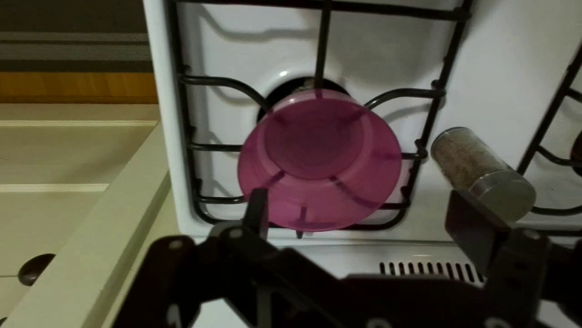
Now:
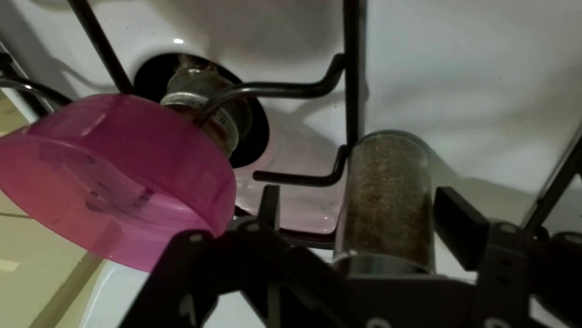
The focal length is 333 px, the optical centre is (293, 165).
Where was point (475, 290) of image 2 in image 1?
on the gripper
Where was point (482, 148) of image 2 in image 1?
[495, 138]
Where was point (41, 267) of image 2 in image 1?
[52, 302]
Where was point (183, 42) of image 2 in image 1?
hidden
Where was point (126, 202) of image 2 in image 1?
[269, 182]
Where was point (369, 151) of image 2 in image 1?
[445, 138]
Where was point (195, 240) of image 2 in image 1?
on the gripper
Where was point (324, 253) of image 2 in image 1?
[376, 235]
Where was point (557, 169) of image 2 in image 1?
[528, 151]
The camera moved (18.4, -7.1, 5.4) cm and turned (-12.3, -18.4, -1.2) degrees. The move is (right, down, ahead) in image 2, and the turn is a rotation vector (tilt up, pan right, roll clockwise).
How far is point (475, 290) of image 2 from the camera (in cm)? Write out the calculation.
Match in image 1: it moves with the camera, so can't triangulate
Estimated depth ≈ 8.0 cm
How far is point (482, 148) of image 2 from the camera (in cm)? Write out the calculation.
Match in image 1: (495, 138)
Lens distortion: small
Without the rotation = (495, 138) rotated by (12.3, 18.4, 1.2) degrees = (704, 48)
Parallax in x = 704 - 482 = 222 px
Pixels from centre = 704 - 293 = 411 px
Depth = (focal length * move right - pixels from centre * move ahead) / parallax = (333 * 18.4 - 411 * 5.4) / 222 = (6127.2 - 2219.4) / 222 = 3907.8 / 222 = 17.6 cm
